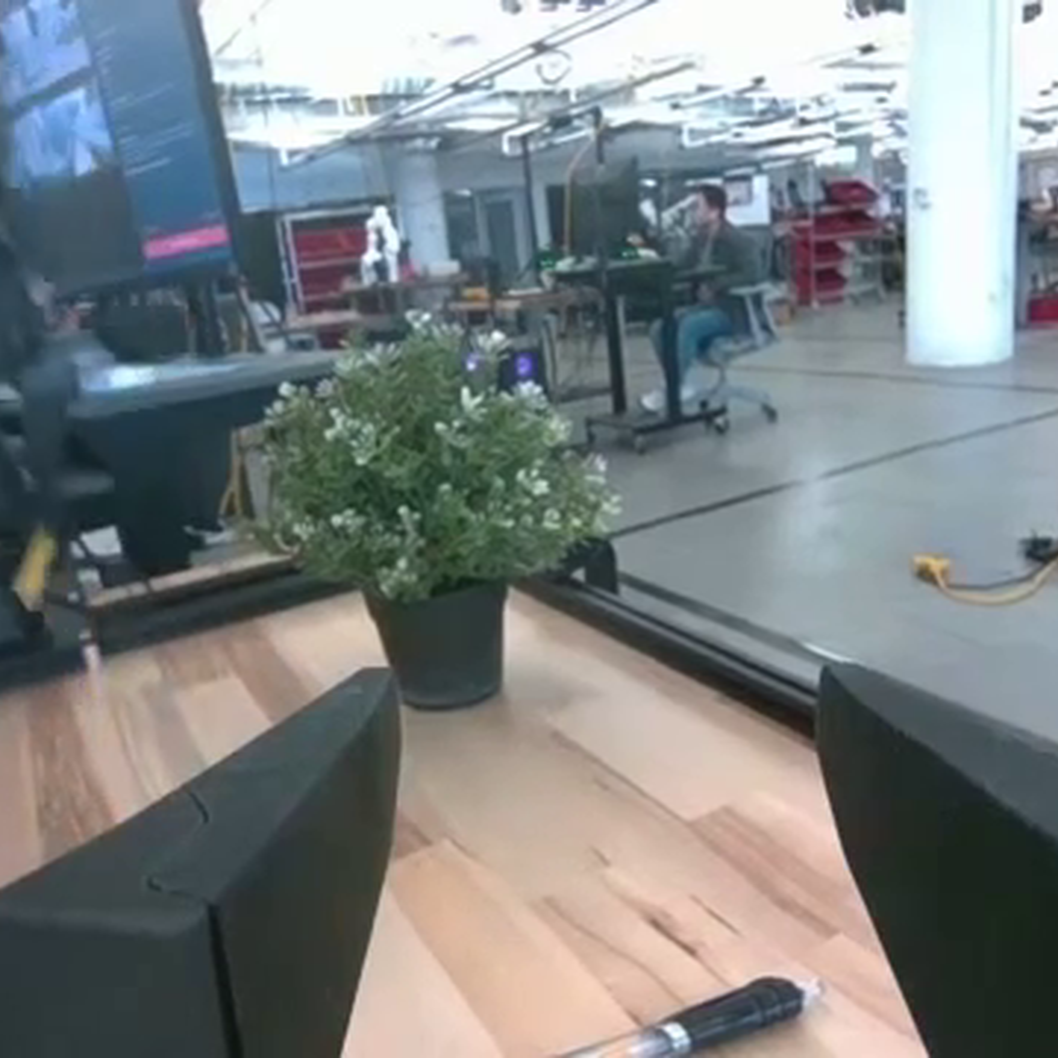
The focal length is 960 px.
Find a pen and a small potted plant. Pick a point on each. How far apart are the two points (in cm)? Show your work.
Pen: pixel (771, 1000), depth ≈ 31.5 cm
Small potted plant: pixel (439, 498), depth ≈ 48.7 cm
Gap in the image plane ≈ 21.3 cm
Depth gap = 48.7 − 31.5 = 17.2 cm
Straight-line distance = √(gap in the image plane² + depth gap²) = √(21.3² + 17.2²) = 27.4 cm
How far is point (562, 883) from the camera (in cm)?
39.9
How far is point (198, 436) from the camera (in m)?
1.138
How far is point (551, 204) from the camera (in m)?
5.017
